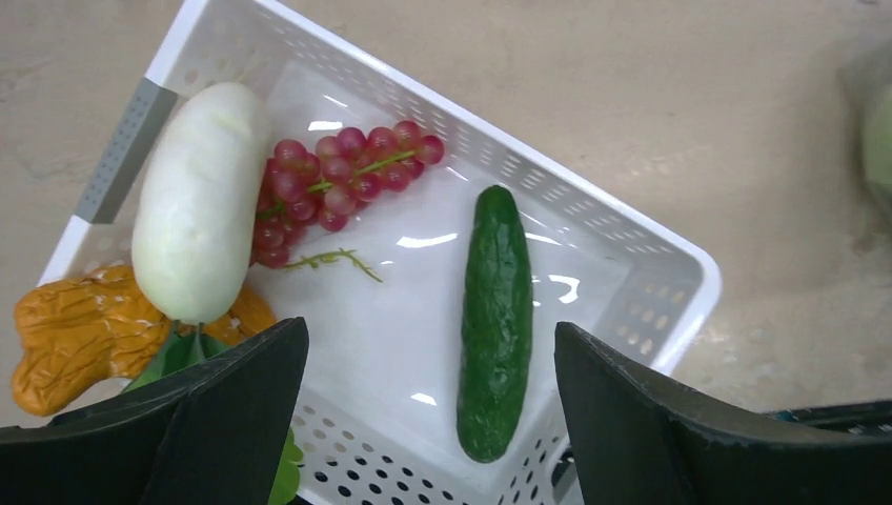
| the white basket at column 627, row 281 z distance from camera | 29 centimeters |
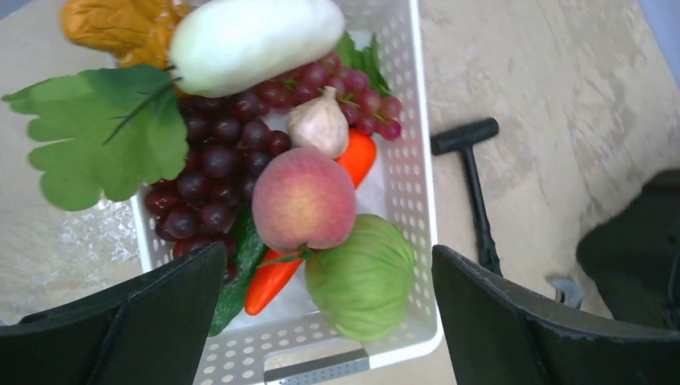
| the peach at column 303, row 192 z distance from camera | 21 centimeters |
